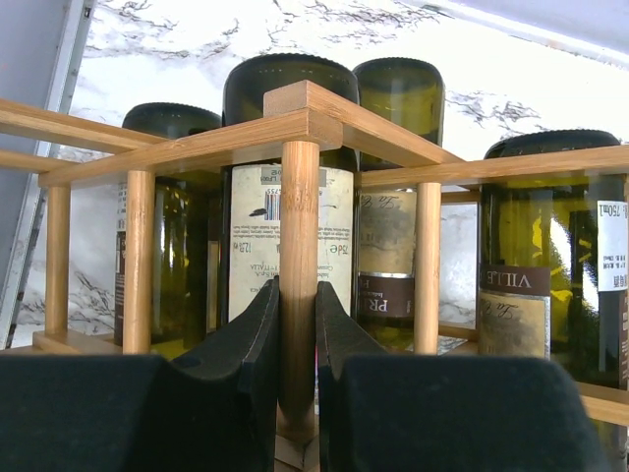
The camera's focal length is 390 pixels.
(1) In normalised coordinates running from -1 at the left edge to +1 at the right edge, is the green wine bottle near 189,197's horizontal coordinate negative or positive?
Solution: negative
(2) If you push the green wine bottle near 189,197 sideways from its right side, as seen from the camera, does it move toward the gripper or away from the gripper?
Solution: away from the gripper
